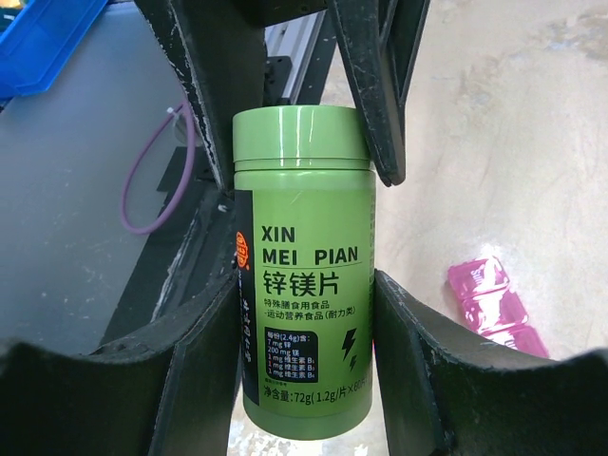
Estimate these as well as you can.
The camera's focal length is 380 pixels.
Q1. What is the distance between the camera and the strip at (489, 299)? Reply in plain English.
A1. It's roughly 27.3 centimetres from the lens.

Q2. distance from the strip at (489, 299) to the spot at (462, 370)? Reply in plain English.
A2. Approximately 23.9 centimetres.

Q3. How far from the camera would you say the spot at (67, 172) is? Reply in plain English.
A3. The camera is 49.2 centimetres from the spot at (67, 172).

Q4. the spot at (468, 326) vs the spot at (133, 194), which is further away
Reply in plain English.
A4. The spot at (133, 194) is the more distant one.

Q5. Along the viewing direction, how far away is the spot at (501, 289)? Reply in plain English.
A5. The spot at (501, 289) sits about 27.4 centimetres away.

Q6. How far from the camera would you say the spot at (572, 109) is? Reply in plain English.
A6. Roughly 35.8 centimetres.

